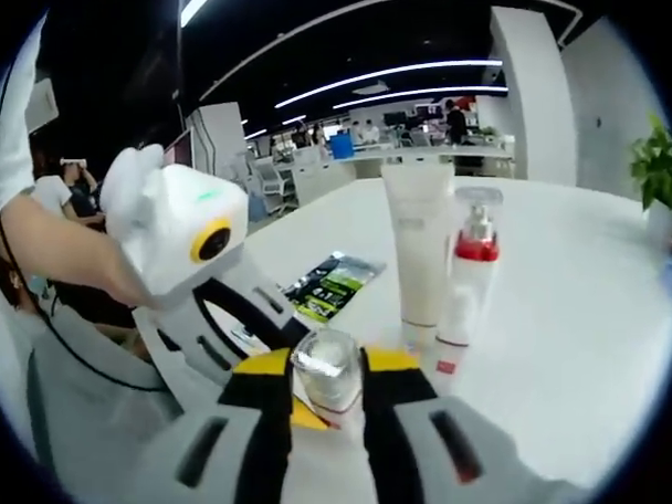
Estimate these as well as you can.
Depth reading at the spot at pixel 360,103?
462.2 cm
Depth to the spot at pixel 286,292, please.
37.8 cm
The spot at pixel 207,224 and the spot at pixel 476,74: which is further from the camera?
the spot at pixel 476,74
